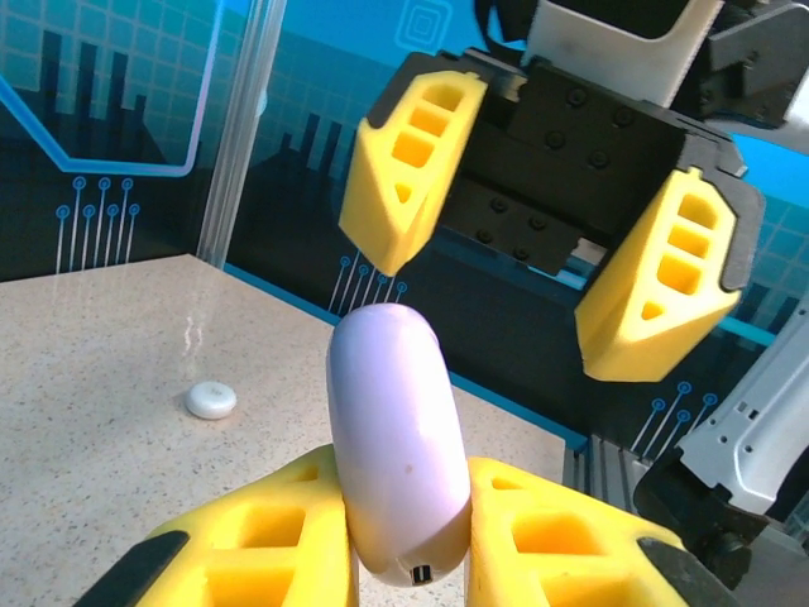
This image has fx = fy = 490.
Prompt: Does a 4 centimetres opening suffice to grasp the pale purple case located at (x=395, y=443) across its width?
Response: Yes

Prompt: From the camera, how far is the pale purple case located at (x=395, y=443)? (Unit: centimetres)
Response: 6.9 centimetres

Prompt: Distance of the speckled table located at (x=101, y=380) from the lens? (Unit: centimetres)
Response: 49.3 centimetres

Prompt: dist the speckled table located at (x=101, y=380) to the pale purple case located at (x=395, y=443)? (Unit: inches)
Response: 20.7 inches

